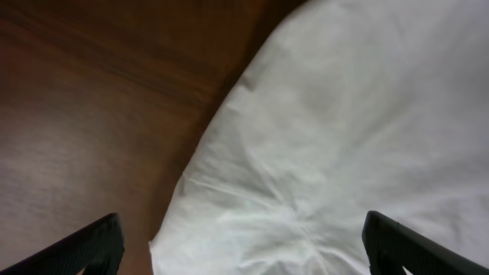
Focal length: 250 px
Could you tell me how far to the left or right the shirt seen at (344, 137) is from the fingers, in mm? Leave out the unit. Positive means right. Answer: 80
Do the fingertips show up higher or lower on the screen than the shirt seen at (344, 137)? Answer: lower
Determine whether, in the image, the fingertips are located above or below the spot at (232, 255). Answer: above
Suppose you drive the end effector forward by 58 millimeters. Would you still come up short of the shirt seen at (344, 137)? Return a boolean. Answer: true
